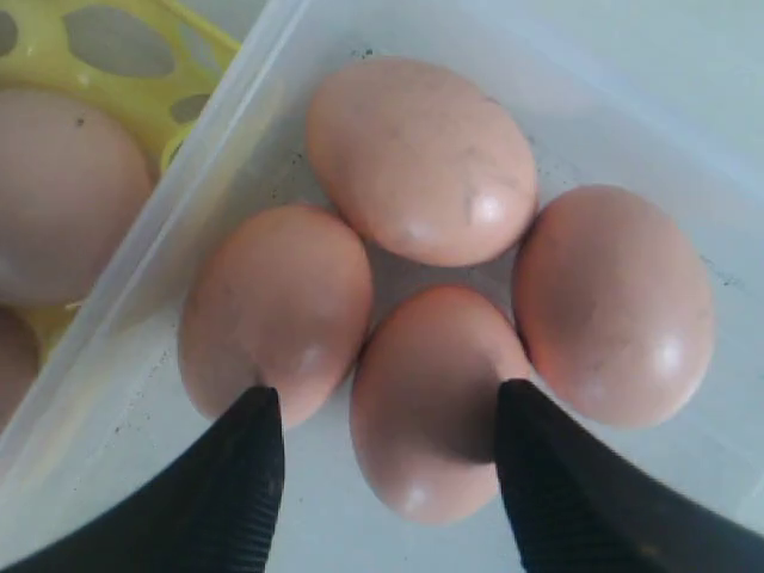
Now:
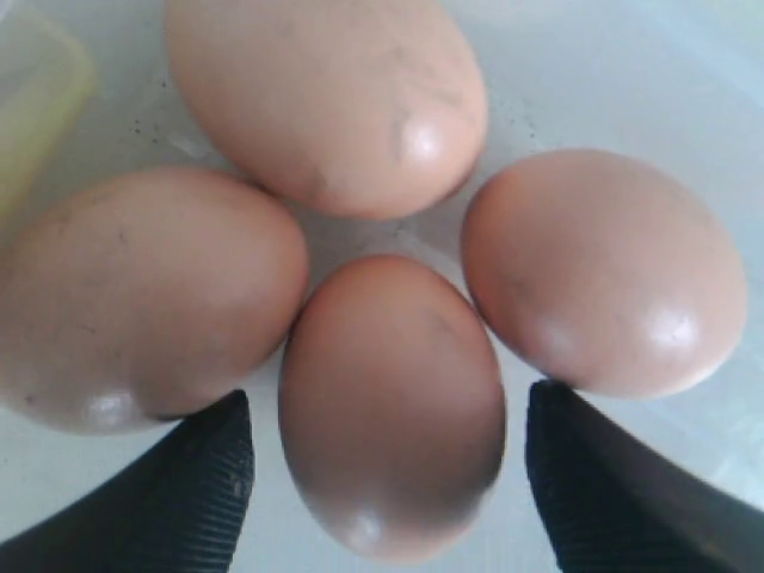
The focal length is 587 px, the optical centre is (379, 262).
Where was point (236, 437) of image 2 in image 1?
on the gripper
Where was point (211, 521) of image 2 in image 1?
on the gripper
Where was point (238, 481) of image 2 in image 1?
on the gripper
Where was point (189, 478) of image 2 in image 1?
on the gripper
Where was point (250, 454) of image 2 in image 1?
on the gripper
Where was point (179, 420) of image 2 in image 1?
on the gripper
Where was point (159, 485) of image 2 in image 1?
on the gripper
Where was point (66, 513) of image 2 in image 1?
on the gripper
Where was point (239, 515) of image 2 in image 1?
on the gripper
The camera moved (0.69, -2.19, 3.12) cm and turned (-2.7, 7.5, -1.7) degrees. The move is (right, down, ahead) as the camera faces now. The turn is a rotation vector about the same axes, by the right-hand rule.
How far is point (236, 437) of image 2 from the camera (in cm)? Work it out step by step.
In image 1: it moves with the camera, so can't triangulate
Depth by eye ≈ 10.8 cm
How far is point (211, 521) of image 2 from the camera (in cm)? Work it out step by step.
In image 1: it moves with the camera, so can't triangulate
Depth by eye ≈ 9.6 cm
